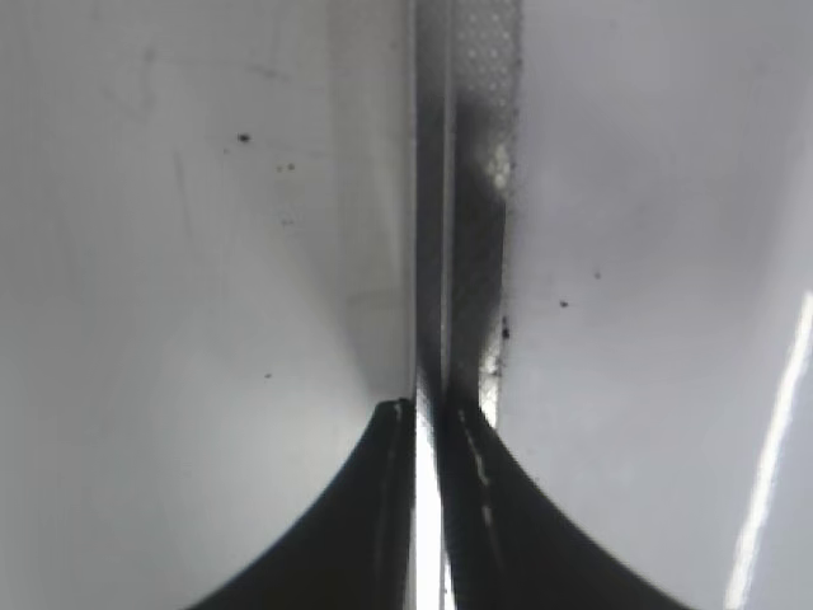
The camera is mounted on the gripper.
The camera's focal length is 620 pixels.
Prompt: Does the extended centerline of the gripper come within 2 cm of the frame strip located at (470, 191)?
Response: No.

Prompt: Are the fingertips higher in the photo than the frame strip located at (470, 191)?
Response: No.

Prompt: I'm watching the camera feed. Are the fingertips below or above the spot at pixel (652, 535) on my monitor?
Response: Above.

